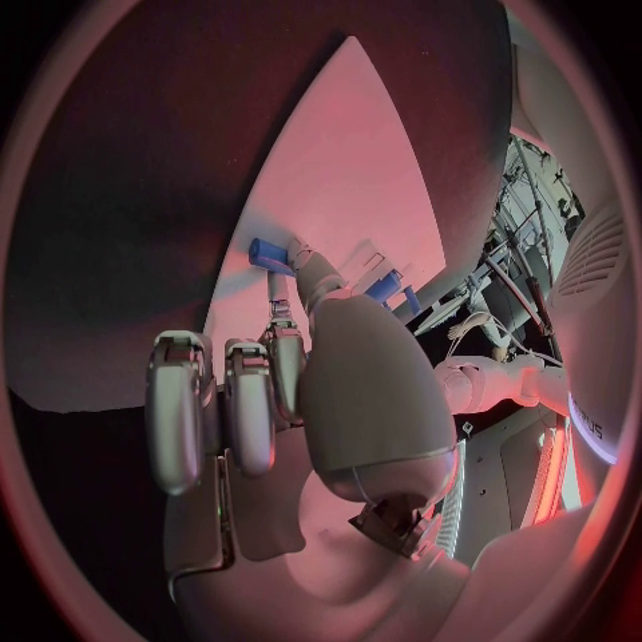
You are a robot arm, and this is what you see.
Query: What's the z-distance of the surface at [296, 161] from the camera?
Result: About 0.079 metres.
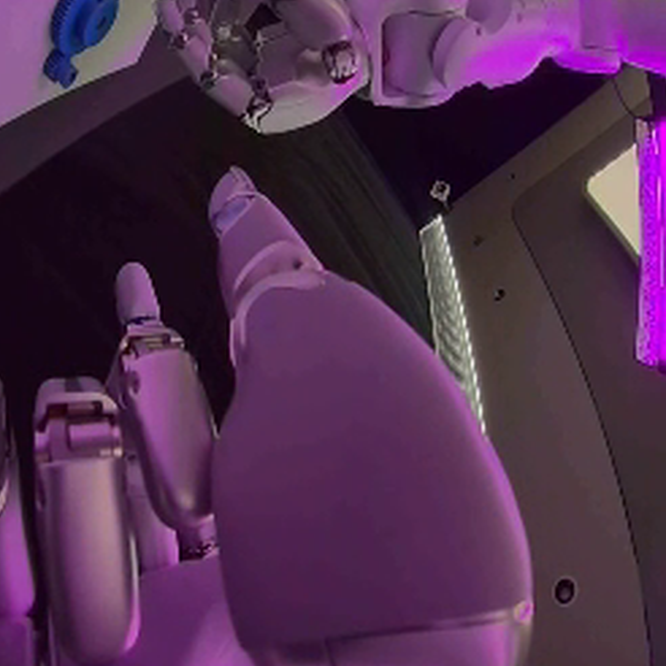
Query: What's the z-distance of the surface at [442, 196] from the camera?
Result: About 3.171 metres.
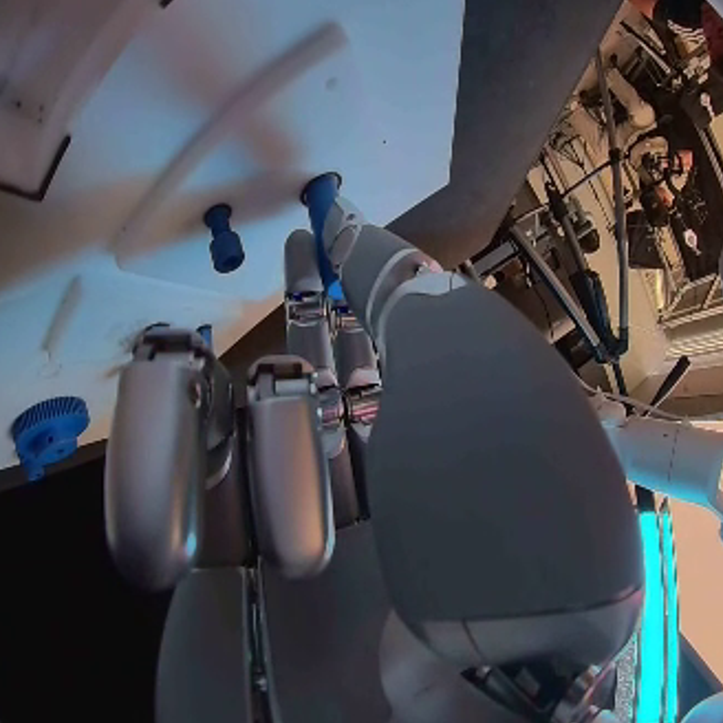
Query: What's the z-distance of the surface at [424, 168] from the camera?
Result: About 0.183 metres.
